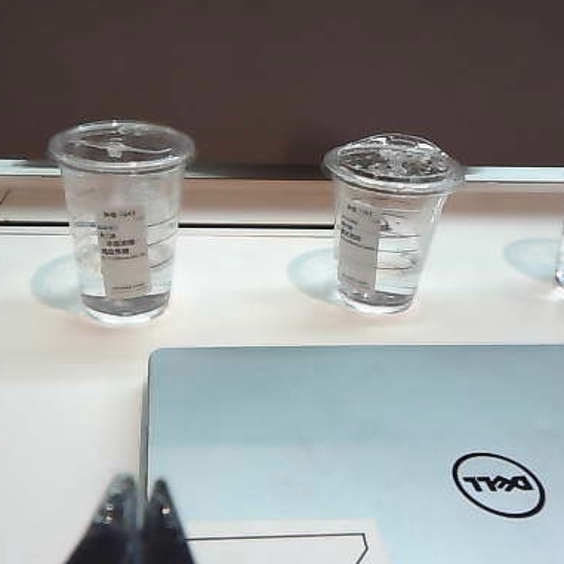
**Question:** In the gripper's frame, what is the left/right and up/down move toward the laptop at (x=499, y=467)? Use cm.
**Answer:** Move the gripper 14.9cm right and 17.7cm down.

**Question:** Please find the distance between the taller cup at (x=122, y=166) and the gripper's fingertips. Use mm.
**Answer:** Roughly 332mm.

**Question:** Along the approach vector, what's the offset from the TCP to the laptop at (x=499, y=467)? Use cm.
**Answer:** Still 16.9cm.

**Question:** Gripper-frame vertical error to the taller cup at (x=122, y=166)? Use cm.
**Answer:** The gripper should go 8.4cm down.

